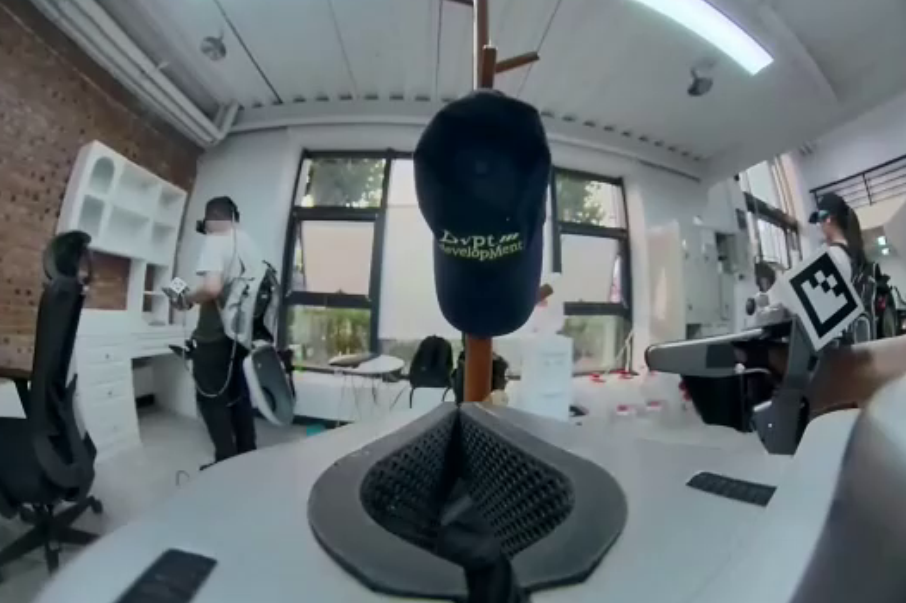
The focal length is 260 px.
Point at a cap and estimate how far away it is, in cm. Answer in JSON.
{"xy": [483, 209], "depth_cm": 25.0}
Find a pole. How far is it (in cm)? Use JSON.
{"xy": [479, 367], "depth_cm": 29.5}
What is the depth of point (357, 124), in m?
2.106
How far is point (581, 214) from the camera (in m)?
2.541
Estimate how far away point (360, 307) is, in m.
2.228
